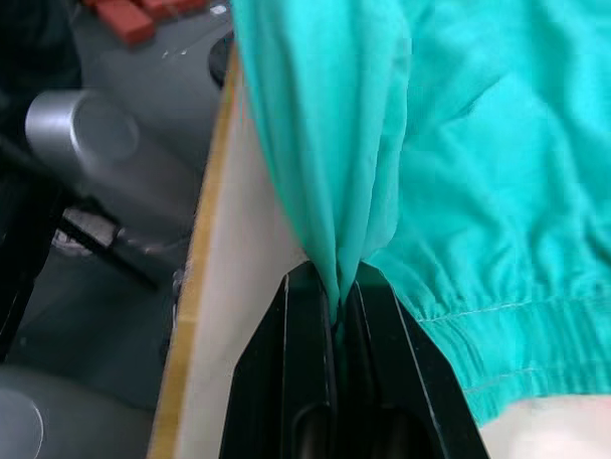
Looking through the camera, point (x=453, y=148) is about 126 mm away.
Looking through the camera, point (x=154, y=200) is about 398 mm away.
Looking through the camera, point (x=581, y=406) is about 108 mm away.
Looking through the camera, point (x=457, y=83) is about 143 mm away.
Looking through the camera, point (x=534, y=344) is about 109 mm away.
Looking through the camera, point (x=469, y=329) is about 104 mm away.
